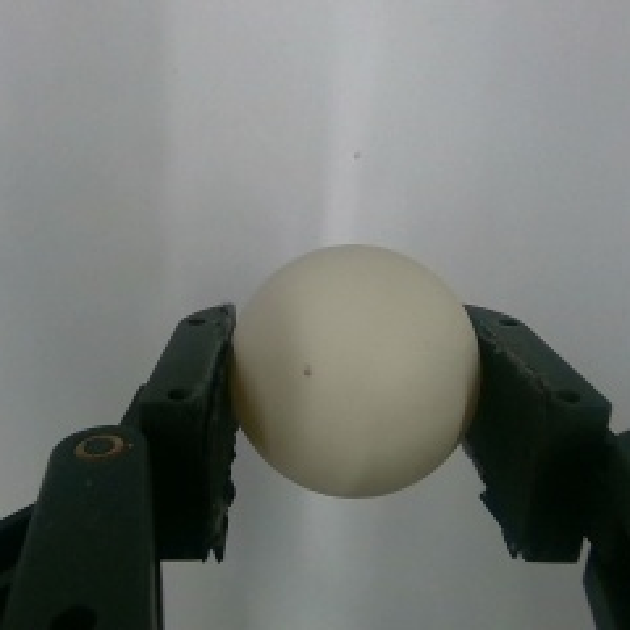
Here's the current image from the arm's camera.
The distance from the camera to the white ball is 7.2 cm.
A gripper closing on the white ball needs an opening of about 3.5 cm.
